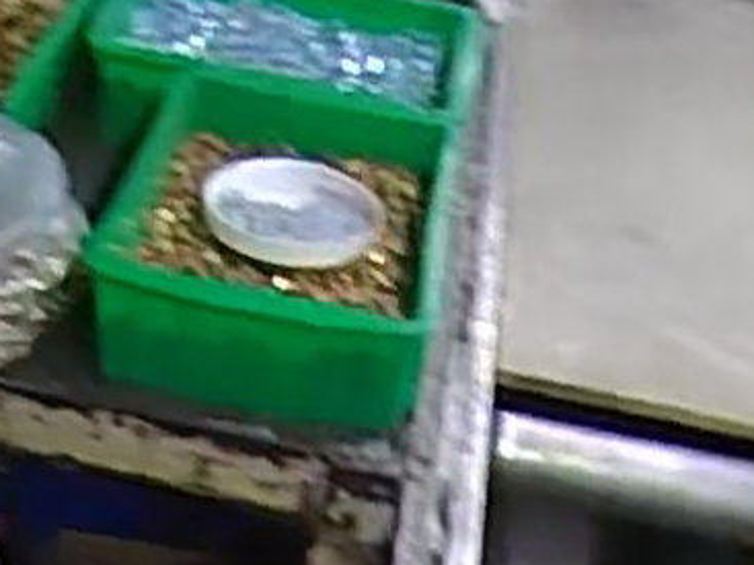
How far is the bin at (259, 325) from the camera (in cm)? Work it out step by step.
Opposite edges: (89, 239), (430, 316)
Real span ≈ 20.3 cm
Span in pixels = sqrt((430 - 89)^2 + (316 - 239)^2) = 350 px
Focal length ≈ 1440 px
Depth = focal length * real span / span in pixels = 1440 * 20.3 / 350 = 83.5 cm
